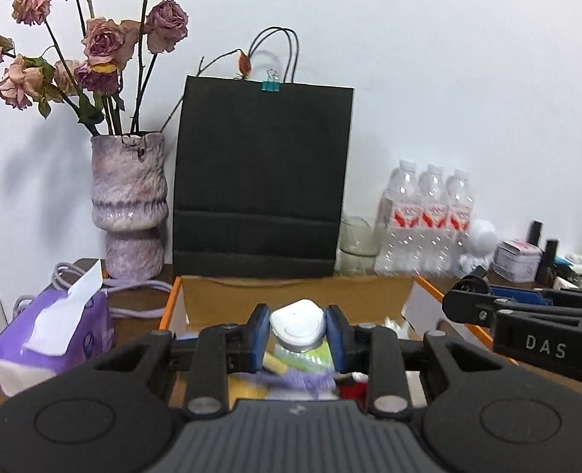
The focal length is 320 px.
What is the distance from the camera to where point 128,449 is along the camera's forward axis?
42 millimetres

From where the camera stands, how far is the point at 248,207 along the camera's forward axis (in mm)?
473

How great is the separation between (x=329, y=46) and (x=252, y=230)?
1.180 feet

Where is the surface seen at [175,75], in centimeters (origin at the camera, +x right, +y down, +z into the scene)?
(-20.8, -28.8, 49.5)

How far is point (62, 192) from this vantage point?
21.15 inches

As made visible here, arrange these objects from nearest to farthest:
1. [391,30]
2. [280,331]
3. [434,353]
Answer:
[434,353] → [280,331] → [391,30]

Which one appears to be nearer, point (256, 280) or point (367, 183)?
point (256, 280)

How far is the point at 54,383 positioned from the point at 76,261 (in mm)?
614

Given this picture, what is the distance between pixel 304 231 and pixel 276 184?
0.272ft

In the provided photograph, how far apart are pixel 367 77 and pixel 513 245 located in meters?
0.51

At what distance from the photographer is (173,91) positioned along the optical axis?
0.50 meters

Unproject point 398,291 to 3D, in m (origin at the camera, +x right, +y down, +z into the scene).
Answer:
(0.155, 0.080, 0.442)

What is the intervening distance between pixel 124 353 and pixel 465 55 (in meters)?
0.74

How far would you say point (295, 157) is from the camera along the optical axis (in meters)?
0.46

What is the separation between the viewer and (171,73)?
0.49m

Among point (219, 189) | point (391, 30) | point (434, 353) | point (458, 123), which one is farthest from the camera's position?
point (458, 123)

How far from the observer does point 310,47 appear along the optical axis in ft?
1.65

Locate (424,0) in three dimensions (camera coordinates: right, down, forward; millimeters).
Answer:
(270, -484, 479)

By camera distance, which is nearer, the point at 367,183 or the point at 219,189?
the point at 219,189

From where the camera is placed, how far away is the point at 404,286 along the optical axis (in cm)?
44.2

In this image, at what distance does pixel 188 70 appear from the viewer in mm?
494

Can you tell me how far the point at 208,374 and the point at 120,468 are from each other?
1.42 inches

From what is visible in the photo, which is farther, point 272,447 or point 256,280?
point 256,280
